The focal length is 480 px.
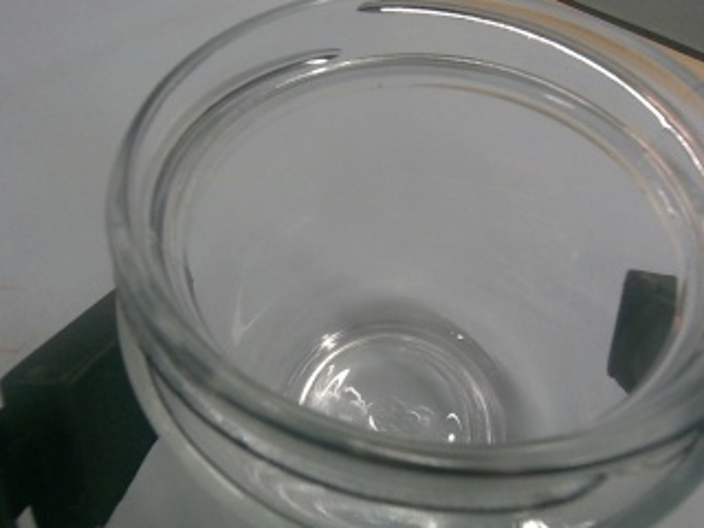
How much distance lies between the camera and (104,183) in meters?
0.201

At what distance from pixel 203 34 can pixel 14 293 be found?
17.8cm

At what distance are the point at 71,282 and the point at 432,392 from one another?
0.132 meters

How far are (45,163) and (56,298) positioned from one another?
0.075 metres

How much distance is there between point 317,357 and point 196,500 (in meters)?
0.051

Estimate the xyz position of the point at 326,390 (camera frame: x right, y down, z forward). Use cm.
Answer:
(-0.7, 3.7, 14.1)

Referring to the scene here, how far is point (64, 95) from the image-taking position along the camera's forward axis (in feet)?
0.783

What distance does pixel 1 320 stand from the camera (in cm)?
16.3

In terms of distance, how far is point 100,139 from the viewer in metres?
0.219

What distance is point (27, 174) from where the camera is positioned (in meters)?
0.205

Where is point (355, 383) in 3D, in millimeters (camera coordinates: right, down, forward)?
(1, 36, 143)

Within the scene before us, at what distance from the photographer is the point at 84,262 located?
0.177 metres

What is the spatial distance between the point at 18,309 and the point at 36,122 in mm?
108

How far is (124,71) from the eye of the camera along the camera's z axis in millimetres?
251

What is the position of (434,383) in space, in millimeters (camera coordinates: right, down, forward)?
(25, 36, 142)

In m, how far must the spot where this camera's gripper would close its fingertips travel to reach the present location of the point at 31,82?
0.240

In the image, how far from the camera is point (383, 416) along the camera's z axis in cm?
13.2

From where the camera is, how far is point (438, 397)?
0.138 metres

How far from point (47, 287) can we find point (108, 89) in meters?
0.120
